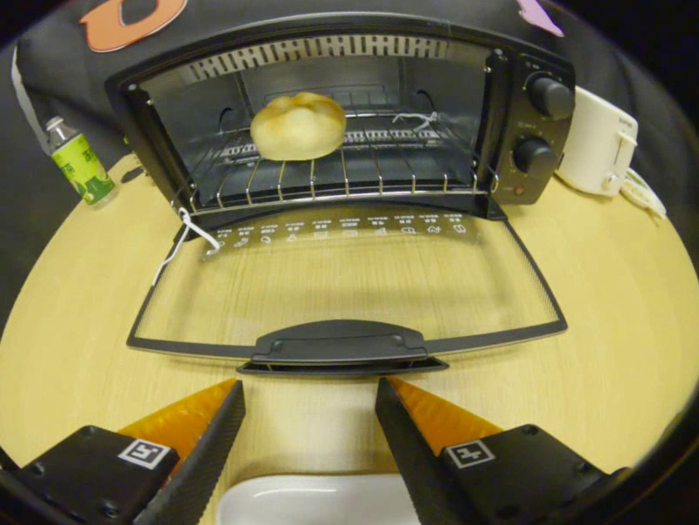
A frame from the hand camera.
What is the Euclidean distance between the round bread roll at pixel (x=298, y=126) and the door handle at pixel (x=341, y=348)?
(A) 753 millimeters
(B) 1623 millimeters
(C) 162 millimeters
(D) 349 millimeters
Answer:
(C) 162 millimeters
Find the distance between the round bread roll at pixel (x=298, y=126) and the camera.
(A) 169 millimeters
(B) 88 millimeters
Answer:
(A) 169 millimeters
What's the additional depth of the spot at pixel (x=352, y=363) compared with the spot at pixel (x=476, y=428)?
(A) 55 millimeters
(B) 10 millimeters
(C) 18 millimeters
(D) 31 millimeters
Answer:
(D) 31 millimeters
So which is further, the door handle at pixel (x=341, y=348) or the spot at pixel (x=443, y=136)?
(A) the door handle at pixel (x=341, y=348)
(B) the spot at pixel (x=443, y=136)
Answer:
(B) the spot at pixel (x=443, y=136)
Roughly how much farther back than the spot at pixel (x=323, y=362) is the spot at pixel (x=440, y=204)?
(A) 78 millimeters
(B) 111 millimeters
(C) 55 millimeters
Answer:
(A) 78 millimeters
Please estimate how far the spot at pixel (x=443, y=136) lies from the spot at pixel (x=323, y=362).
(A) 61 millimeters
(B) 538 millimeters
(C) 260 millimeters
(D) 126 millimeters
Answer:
(C) 260 millimeters
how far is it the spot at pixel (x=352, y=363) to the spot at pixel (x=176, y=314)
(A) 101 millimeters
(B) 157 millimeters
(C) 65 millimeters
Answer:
(B) 157 millimeters
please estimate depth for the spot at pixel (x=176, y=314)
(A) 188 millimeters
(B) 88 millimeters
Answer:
(A) 188 millimeters
